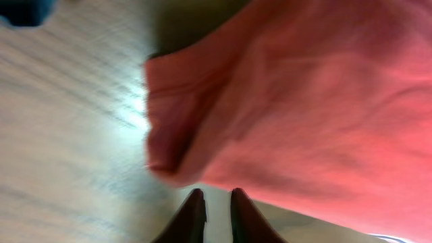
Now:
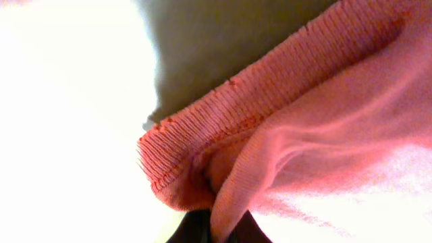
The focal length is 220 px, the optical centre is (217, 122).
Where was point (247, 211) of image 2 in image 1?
moved
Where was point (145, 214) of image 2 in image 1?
[112, 212]
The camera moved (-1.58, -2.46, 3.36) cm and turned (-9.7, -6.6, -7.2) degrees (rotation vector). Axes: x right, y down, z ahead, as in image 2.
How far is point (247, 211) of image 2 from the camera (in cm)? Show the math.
Match in image 1: it moved, so can't triangulate
Estimated depth ≈ 7.1 cm
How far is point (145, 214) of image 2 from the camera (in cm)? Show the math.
Match in image 1: (112, 212)
Lens distortion: small
With the camera's turn undone = (112, 212) rotated by (9.7, 6.6, 7.2) degrees = (138, 157)
Disparity in y = 157 - 214 = -57 px
Pixels from centre = 157 - 122 = 35 px
Depth = (focal length · move down - pixels from centre · move ahead) / disparity = (220 · (-2.46) - 35 · 3.36) / (-57) = (-541.2 - 117.6) / (-57) = -658.8 / (-57) = 11.6 cm
